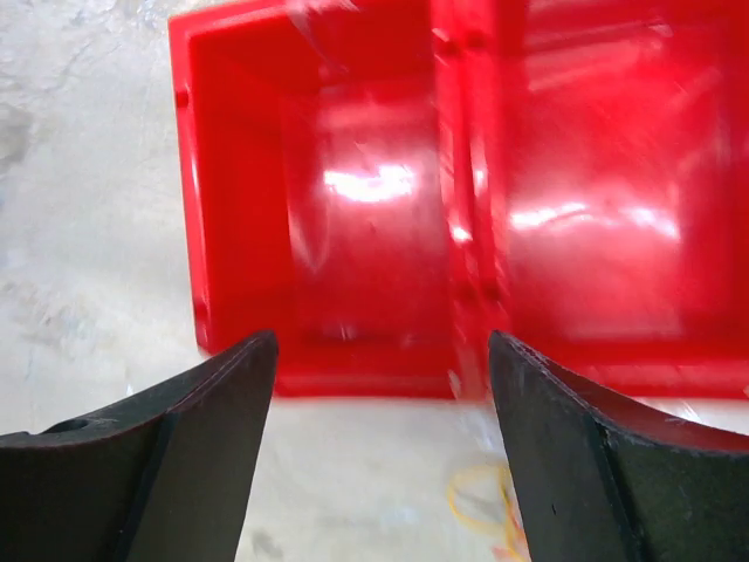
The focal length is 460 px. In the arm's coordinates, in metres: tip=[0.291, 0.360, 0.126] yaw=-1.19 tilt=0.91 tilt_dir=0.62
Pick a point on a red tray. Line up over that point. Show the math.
Red tray: pixel (417, 176)
Where the gripper would land: (438, 320)
Error right in the image ≈ -0.010 m
Error up in the image ≈ 0.077 m
Image right, in the arm's axes = (cos(yaw), sin(yaw)) = (cos(-1.19), sin(-1.19)) = (0.372, -0.928)
Image up, in the arm's axes = (-sin(yaw), cos(yaw)) = (0.928, 0.372)
Move = error right × image right + error up × image up = -0.010 × (0.372, -0.928) + 0.077 × (0.928, 0.372) = (0.068, 0.038) m
Goal = tip + move = (0.291, 0.360) + (0.068, 0.038) = (0.359, 0.398) m
Distance to move = √(0.068² + 0.038²) = 0.078 m
Lined up before moving (within 0.02 m)? 0.078 ≥ 0.02, so no
